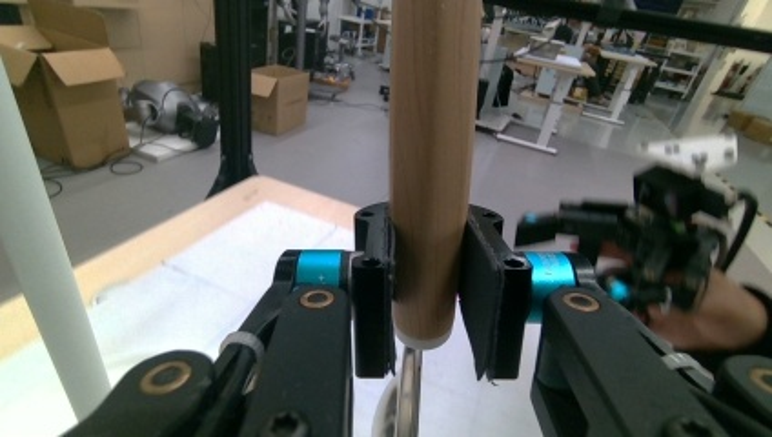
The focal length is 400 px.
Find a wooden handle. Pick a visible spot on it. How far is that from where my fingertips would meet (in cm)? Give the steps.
Where the fingertips would meet: pixel (422, 240), depth ≈ 11.2 cm
Wooden handle: pixel (436, 28), depth ≈ 7.8 cm
Forward = object depth − fingertip depth = 7.8 − 11.2 = -3.4 cm
Right of the fingertips ≈ 0.0 cm
Down from the fingertips ≈ -4.4 cm
Total distance = √(forward² + right² + down²) = √((-3.4)² + 0.0² + (-4.4)²) = 5.6 cm
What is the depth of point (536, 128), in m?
3.705
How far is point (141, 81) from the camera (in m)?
2.206
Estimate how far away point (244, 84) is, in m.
1.264
